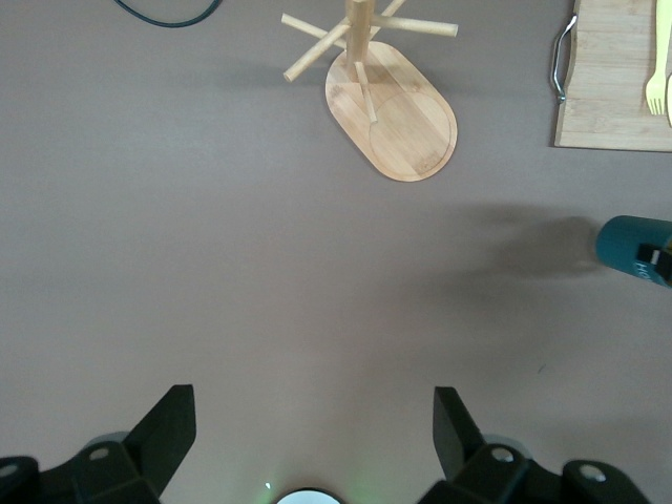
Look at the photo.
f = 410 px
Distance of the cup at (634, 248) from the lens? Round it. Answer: 21 inches
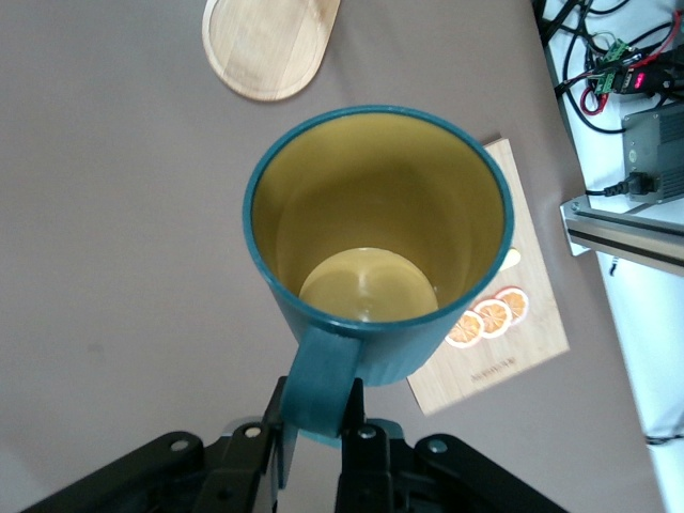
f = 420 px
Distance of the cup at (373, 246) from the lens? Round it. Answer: 9 inches
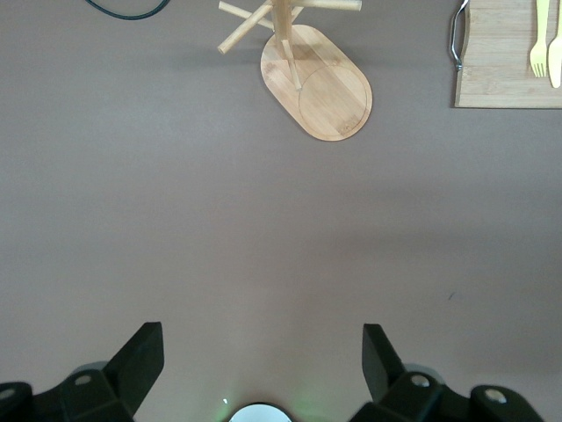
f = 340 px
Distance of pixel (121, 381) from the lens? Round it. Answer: 5 inches
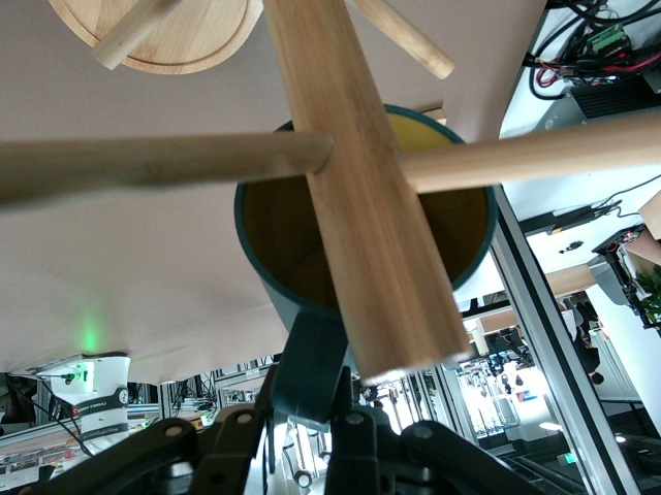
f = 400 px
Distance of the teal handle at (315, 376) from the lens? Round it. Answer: 5 inches
